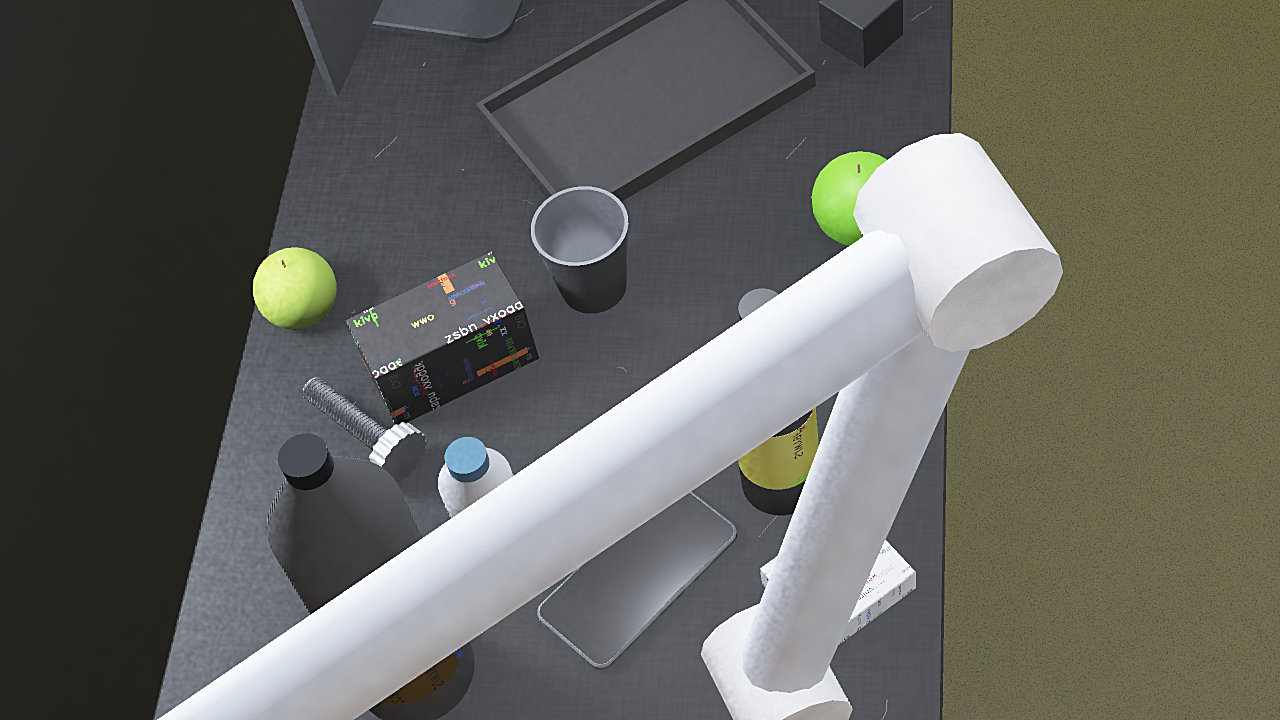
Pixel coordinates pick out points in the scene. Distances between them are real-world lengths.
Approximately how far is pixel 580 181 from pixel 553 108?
8.6 cm

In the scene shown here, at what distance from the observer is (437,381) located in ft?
4.905

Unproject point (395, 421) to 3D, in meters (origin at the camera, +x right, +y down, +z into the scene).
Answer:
(-0.191, 0.048, 1.509)

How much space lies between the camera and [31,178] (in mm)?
1632

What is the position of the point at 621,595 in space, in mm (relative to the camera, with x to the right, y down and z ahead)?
(-13, 172, 1405)

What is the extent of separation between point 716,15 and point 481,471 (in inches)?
21.62

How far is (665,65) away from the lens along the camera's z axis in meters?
1.685

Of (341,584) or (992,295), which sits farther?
(341,584)

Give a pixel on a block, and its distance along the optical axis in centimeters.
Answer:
(861, 27), 161.9 centimeters

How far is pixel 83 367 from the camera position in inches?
68.46

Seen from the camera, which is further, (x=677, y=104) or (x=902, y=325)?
(x=677, y=104)

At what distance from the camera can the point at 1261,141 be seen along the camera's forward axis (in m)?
2.627

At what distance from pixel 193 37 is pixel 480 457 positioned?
81.6 cm

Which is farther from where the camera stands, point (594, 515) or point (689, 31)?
point (689, 31)

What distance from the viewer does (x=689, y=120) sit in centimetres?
164.8

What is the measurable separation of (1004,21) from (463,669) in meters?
1.724

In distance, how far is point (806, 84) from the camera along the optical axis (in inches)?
64.82

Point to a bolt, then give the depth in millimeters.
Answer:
(383,442), 1455 millimeters

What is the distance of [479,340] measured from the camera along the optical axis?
148.0 centimetres
